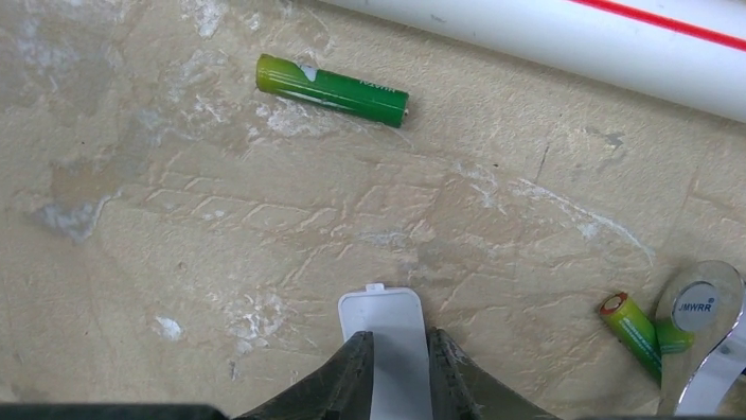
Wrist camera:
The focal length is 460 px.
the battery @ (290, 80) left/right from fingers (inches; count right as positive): -1.1
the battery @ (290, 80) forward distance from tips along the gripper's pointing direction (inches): 1.6
